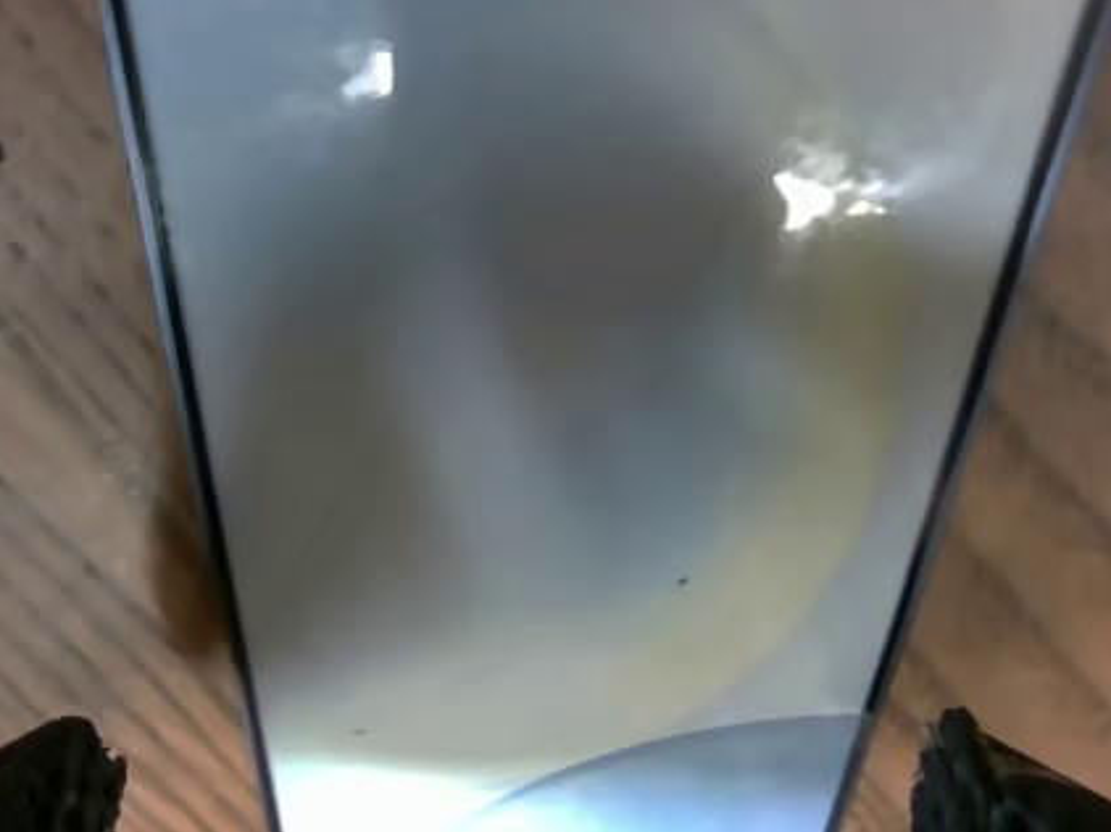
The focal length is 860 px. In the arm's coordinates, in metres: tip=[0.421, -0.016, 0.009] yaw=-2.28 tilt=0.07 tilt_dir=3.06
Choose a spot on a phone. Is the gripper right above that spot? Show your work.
Phone: at (591, 238)
Spot straight below the gripper: (516, 737)
Gap right in the image ≈ 0.006 m
Gap up in the image ≈ 0.058 m
Image right, in the arm's axes = (cos(yaw), sin(yaw)) = (cos(-2.28), sin(-2.28)) = (-0.651, -0.759)
Image up, in the arm's axes = (-sin(yaw), cos(yaw)) = (0.759, -0.651)
Move = gap right × image right + gap up × image up = 0.006 × (-0.651, -0.759) + 0.058 × (0.759, -0.651) = (0.040, -0.042) m
Goal = tip + move = (0.421, -0.016) + (0.040, -0.042) = (0.461, -0.058) m
Distance to move = √(0.040² + (-0.042)²) = 0.058 m
Lined up (within 0.02 m)? 0.058 ≥ 0.02, so no
